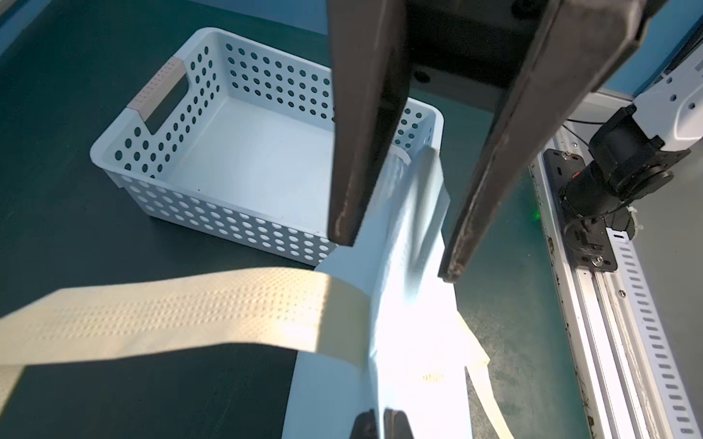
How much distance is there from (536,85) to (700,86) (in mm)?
345

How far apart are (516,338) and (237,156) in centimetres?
37.7

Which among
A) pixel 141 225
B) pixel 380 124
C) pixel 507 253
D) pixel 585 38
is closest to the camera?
pixel 585 38

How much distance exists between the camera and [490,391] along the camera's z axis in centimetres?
31.2

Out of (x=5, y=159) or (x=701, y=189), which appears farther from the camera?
(x=701, y=189)

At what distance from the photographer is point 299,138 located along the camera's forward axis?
0.43 meters

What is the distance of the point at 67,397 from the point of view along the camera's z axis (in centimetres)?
27.6

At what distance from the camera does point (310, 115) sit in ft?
1.41

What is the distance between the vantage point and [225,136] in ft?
1.36

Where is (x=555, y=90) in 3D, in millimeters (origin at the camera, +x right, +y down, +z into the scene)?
(57, -33, 85)

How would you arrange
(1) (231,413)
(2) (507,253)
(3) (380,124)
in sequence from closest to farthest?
(3) (380,124) < (1) (231,413) < (2) (507,253)

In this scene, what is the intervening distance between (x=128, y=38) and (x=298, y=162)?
0.28 meters

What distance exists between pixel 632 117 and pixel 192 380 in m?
0.51

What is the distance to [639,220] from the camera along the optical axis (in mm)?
454

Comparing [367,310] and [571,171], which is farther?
[571,171]

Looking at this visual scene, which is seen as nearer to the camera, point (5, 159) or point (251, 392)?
point (251, 392)

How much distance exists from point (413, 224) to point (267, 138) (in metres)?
0.34

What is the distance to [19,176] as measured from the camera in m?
0.36

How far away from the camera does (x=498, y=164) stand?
0.305 feet

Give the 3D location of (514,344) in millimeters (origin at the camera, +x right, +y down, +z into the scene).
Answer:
(182, 130, 338)

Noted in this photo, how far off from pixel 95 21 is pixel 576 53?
590mm

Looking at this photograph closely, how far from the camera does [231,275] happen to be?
91mm

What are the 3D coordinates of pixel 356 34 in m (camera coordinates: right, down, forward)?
(0.002, -0.049, 0.094)
